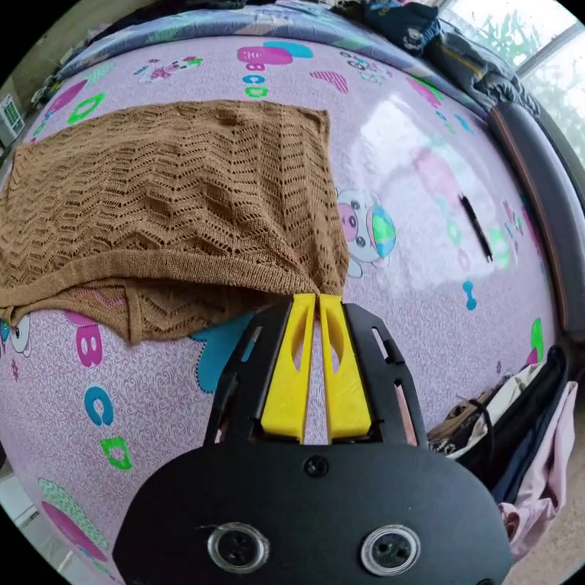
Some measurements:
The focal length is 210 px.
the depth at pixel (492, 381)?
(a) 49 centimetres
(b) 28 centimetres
b

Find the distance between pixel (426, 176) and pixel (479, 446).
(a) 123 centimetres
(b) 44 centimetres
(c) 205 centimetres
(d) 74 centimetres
b

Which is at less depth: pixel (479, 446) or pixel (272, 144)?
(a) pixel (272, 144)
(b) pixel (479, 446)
b

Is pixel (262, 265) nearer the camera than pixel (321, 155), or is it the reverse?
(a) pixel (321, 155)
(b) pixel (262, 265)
b

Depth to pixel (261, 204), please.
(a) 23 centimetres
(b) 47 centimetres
a

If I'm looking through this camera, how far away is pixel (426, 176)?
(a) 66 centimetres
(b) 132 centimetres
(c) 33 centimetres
c

